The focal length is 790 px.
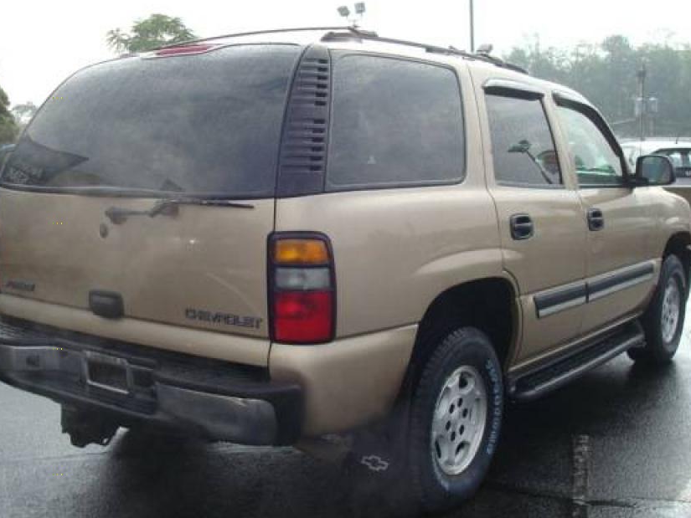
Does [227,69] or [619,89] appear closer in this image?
[227,69]

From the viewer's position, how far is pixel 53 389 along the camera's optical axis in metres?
3.09

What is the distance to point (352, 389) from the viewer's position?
2.78m

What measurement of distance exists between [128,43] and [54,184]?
1613 cm

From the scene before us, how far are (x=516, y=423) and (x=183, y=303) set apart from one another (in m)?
2.42

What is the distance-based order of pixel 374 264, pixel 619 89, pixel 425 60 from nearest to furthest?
pixel 374 264
pixel 425 60
pixel 619 89

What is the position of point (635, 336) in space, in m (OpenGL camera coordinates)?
(1.82, -0.49, -5.06)

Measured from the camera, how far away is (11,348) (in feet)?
10.3

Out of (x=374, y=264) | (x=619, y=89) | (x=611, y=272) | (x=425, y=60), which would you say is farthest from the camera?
(x=619, y=89)

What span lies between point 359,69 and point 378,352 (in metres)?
1.09

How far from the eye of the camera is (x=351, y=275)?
8.98 ft

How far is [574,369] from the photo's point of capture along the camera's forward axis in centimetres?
423

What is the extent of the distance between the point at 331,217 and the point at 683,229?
12.6 ft

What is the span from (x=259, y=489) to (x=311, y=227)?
1465 mm

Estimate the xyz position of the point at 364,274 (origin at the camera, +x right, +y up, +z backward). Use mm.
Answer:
(67, -56, -2781)

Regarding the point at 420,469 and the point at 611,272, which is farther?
the point at 611,272

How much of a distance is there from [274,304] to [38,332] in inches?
48.9

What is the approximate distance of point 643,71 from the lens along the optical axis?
29.7 m

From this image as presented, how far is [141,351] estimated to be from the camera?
2.95 meters

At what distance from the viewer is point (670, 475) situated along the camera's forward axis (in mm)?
3771

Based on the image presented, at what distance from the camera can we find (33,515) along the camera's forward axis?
10.6 ft

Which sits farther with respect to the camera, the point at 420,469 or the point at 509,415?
the point at 509,415

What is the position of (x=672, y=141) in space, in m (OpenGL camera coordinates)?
(8.39, 3.01, -20.66)
